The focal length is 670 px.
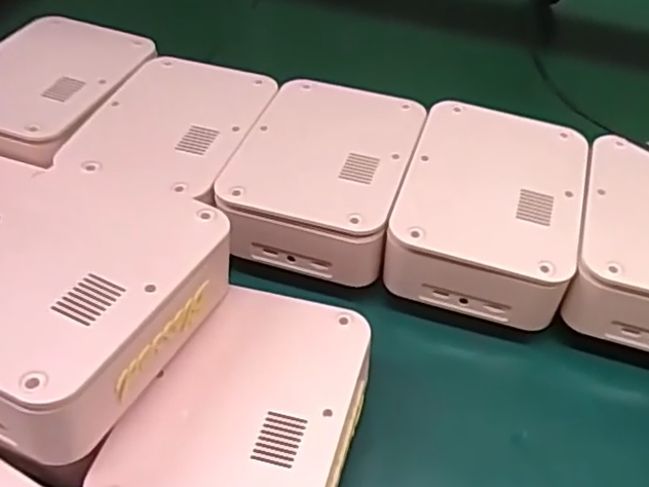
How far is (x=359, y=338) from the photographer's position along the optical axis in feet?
1.084

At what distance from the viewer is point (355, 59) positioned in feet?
2.292

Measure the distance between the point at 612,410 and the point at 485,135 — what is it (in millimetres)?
170

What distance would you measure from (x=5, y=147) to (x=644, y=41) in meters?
0.500

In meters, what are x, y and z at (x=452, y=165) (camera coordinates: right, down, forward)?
(0.073, -0.044, 0.378)

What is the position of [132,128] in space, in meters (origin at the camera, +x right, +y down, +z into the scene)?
(-0.116, -0.069, 0.413)

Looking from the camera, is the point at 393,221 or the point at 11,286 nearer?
the point at 11,286

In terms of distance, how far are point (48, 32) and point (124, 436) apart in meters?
0.314

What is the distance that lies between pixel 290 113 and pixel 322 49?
0.313m

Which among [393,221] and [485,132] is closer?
[393,221]

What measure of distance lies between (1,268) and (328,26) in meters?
0.484

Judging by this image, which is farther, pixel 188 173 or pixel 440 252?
pixel 188 173

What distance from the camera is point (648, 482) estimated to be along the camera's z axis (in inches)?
12.78

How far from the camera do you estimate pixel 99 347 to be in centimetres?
26.3

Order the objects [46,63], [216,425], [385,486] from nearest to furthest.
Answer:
[216,425] → [385,486] → [46,63]

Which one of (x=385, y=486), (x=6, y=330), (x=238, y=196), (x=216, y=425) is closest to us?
(x=6, y=330)

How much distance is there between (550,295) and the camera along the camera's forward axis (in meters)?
0.341

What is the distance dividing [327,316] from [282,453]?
75 millimetres

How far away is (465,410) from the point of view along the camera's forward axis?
0.355 metres

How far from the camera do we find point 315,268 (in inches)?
15.02

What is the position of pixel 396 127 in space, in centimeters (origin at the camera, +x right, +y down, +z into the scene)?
(4.4, -7.1, 40.8)

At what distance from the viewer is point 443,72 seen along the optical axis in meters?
0.667

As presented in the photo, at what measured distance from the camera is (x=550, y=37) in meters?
0.593
